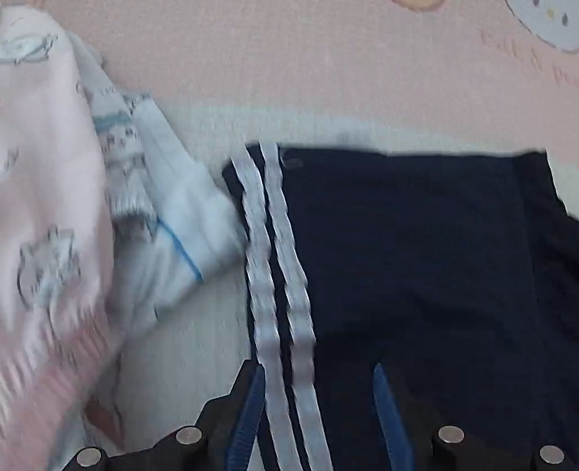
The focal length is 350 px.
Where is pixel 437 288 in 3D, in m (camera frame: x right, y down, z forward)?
(0.084, 0.029, 0.183)

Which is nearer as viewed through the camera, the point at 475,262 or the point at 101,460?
the point at 101,460

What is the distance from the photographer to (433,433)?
69 mm

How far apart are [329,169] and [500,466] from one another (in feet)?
0.58

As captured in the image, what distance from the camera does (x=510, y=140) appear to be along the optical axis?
0.25 meters

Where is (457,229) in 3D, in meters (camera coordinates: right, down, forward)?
(0.103, -0.006, 0.196)

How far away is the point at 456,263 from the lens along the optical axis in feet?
0.62

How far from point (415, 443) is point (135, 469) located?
68 mm

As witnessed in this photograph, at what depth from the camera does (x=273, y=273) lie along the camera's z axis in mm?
173

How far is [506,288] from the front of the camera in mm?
189

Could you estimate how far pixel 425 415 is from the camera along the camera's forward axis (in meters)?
0.08

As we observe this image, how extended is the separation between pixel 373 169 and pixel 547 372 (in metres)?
0.19

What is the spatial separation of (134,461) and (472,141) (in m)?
0.28

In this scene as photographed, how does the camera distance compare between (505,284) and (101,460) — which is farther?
(505,284)

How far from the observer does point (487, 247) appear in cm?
19.5

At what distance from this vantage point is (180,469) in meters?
0.06
